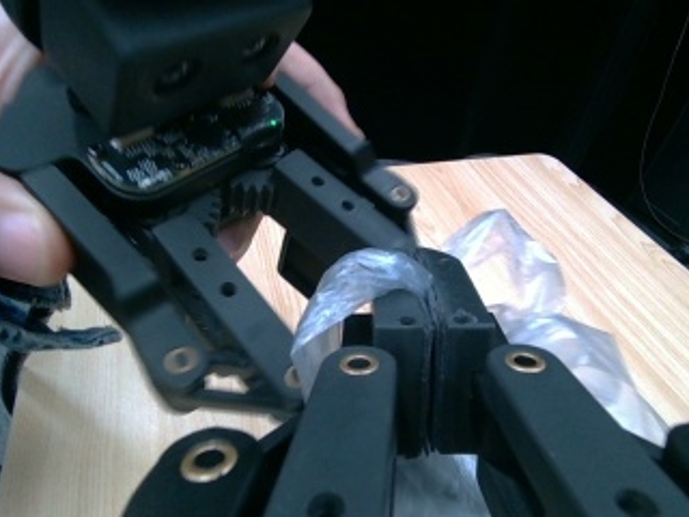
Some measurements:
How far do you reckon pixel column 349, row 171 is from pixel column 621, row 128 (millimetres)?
1520mm

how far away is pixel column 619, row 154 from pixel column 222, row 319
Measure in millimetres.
1615mm

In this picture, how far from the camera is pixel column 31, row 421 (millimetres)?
304mm

